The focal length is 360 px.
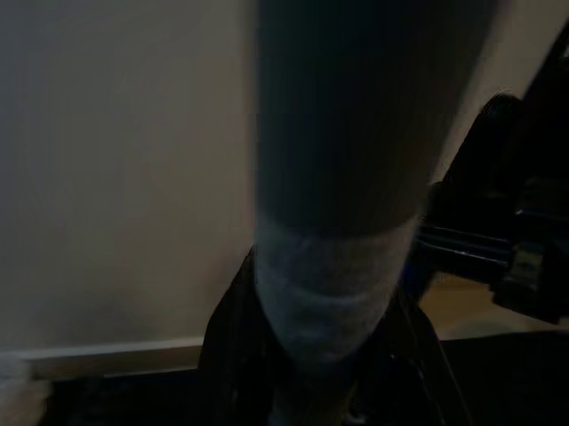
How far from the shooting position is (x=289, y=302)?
2.42 inches

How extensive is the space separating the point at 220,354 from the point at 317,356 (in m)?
0.018

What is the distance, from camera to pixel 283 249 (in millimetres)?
57

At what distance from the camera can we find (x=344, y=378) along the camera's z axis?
0.073m

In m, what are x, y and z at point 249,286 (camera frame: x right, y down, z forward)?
(-0.007, 0.015, 0.073)

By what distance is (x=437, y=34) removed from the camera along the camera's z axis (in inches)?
1.69

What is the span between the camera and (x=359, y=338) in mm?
66

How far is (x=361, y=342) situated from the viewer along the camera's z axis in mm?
67

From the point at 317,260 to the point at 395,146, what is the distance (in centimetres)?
2.0

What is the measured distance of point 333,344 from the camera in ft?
0.214

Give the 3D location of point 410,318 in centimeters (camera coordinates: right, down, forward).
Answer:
(2.4, 2.1, 7.1)

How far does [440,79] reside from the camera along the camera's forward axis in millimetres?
46

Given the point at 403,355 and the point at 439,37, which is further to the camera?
the point at 403,355

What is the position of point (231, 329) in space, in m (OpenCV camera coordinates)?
(-0.010, 0.021, 0.065)

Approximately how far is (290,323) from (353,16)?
0.160 feet

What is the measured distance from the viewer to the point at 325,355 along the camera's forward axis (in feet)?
0.219

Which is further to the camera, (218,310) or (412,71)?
(218,310)
